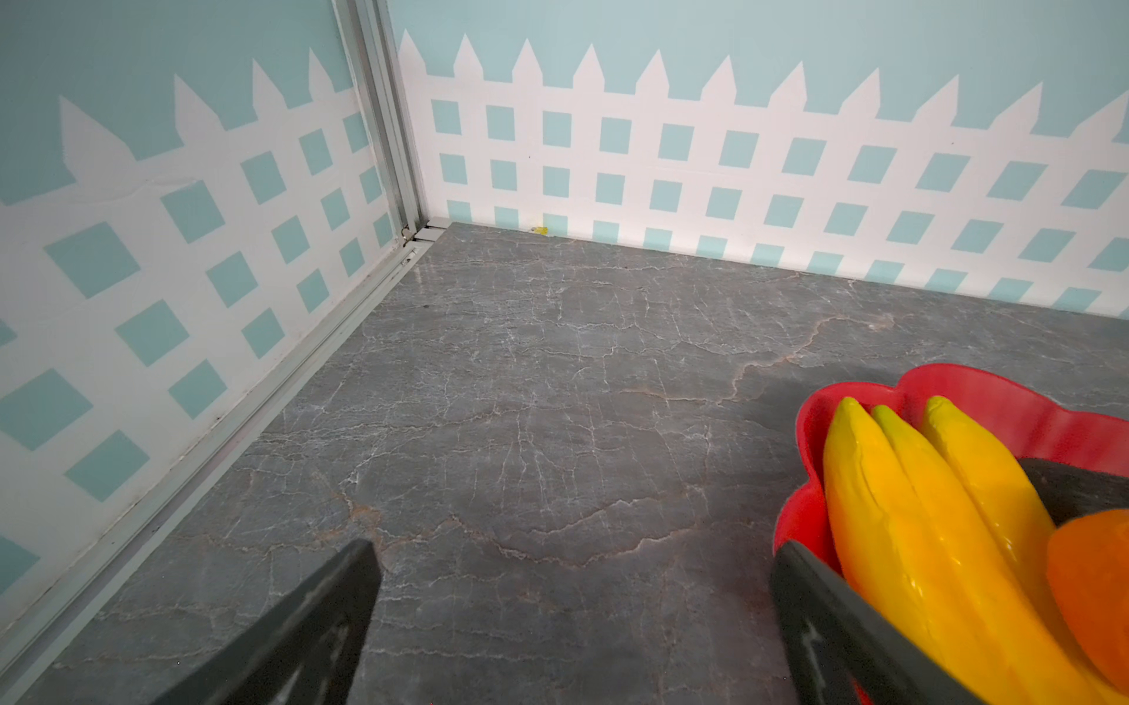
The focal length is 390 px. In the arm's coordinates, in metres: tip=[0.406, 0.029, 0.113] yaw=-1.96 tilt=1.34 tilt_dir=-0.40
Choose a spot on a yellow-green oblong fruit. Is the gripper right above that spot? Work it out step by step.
Yellow-green oblong fruit: at (1036, 664)
Spot straight below the gripper: (556, 682)
Gap right in the image ≈ 0.170 m
Gap up in the image ≈ -0.005 m (as if seen from straight overhead; perspective puts the point's pixel above the landing spot)
Image right, in the arm's axes = (cos(yaw), sin(yaw)) = (cos(-1.96), sin(-1.96)) = (-0.379, -0.925)
Image up, in the arm's axes = (-sin(yaw), cos(yaw)) = (0.925, -0.379)
Move = gap right × image right + gap up × image up = 0.170 × (-0.379, -0.925) + (-0.005) × (0.925, -0.379) = (-0.069, -0.155) m
Target = tip + move = (0.406, 0.029) + (-0.069, -0.155) = (0.337, -0.126) m
Length of the move = √((-0.069)² + (-0.155)²) = 0.170 m
Lined up (within 0.02 m)? 0.170 ≥ 0.02, so no
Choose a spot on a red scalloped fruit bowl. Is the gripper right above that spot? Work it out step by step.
Red scalloped fruit bowl: at (1029, 432)
Spot straight below the gripper: (556, 682)
Gap right in the image ≈ 0.256 m
Gap up in the image ≈ 0.091 m
Image right, in the arm's axes = (cos(yaw), sin(yaw)) = (cos(-1.96), sin(-1.96)) = (-0.379, -0.925)
Image up, in the arm's axes = (-sin(yaw), cos(yaw)) = (0.925, -0.379)
Move = gap right × image right + gap up × image up = 0.256 × (-0.379, -0.925) + 0.091 × (0.925, -0.379) = (-0.013, -0.271) m
Target = tip + move = (0.406, 0.029) + (-0.013, -0.271) = (0.393, -0.242) m
Length of the move = √((-0.013)² + (-0.271)²) = 0.271 m
Lined up (within 0.02 m)? 0.271 ≥ 0.02, so no
